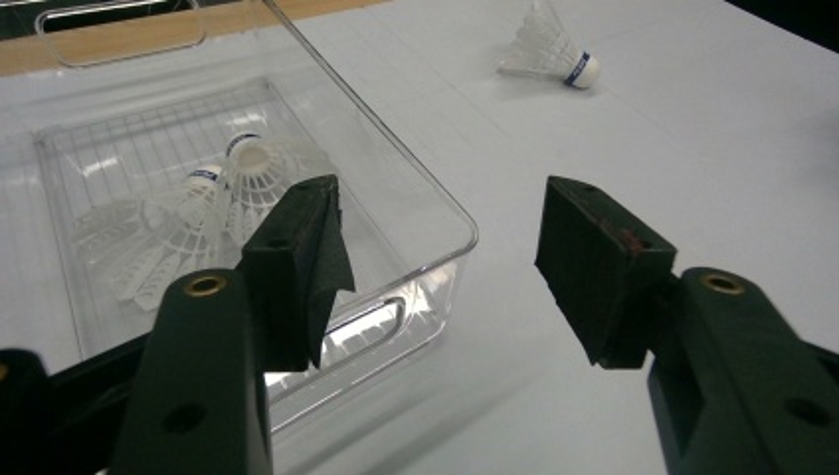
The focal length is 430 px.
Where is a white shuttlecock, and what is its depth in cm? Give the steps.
Location: (543, 56)
Opposite edges: (517, 32), (598, 74)
Size in pixels = √((598 − 517)² + (74 − 32)²) = 91 px
Real size ≈ 7.6 cm
Depth = focal length × real size / size in pixels = 430 × 7.6 / 91 = 35.9 cm
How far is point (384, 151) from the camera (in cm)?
19.9
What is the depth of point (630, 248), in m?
0.079
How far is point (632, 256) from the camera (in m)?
0.078
